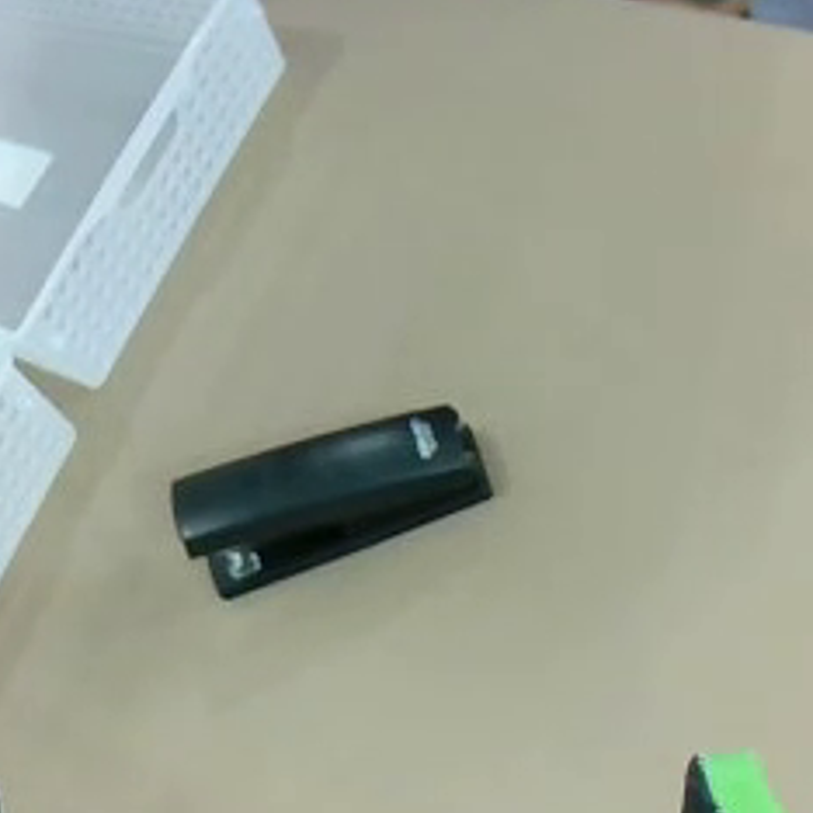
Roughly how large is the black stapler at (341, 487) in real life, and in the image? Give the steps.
Real size ≈ 11.5 cm
Endpoints: (186, 546), (475, 438)
Size in the image = √((475 - 186)² + (546 - 438)²) = 309 px
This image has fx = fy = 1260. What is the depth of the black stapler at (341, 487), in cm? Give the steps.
Depth = focal length × real size / size in the image = 1260 × 11.5 / 309 = 46.9 cm
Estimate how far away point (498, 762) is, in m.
0.446
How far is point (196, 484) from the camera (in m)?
0.470
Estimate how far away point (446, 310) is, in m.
0.527
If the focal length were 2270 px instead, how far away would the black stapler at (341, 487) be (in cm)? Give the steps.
Depth = focal length × real size / size in the image = 2270 × 11.5 / 309 = 84.5 cm
